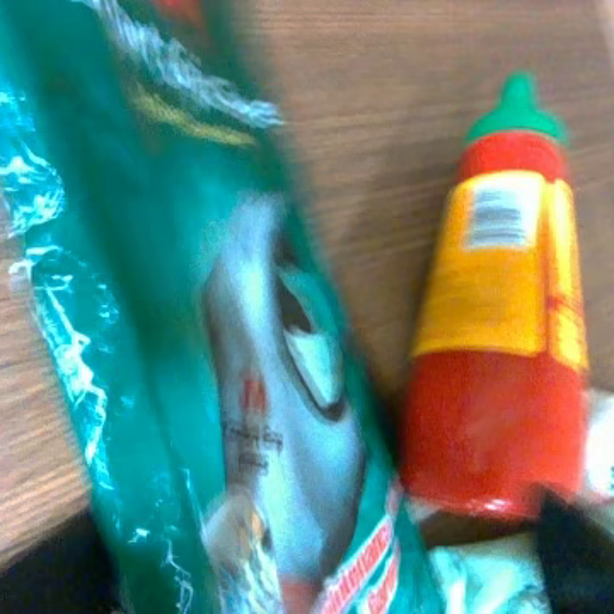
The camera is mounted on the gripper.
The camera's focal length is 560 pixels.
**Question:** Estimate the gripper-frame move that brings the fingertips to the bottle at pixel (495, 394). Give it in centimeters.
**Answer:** Shift 4.9 cm to the right, 2.4 cm down and 7.0 cm forward.

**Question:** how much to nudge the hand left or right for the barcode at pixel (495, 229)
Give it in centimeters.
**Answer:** Roughly 5.6 cm to the right.

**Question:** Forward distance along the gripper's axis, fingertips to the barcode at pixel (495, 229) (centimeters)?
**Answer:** Around 11.4 cm forward.

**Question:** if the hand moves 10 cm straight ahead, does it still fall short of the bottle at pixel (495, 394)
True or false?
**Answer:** False.

